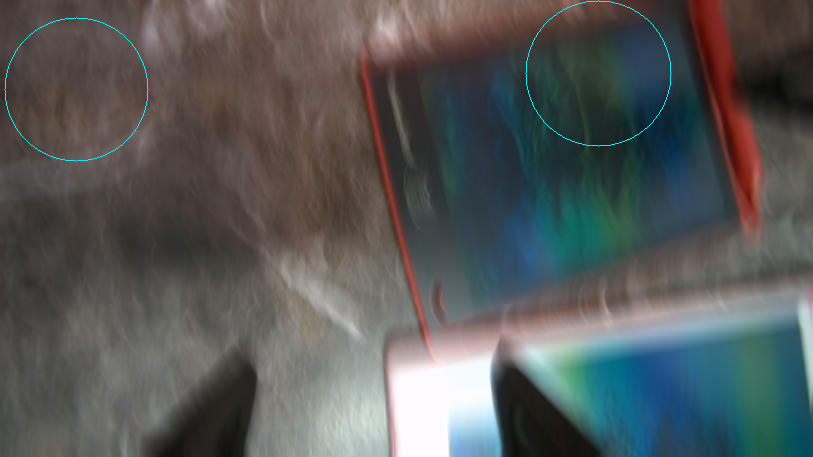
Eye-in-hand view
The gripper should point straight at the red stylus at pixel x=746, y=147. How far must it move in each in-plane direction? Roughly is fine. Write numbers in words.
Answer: two hundred twenty-eight millimetres to the right and twenty-one millimetres up
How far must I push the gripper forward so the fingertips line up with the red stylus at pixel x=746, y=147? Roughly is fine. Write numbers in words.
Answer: one hundred twenty-three millimetres
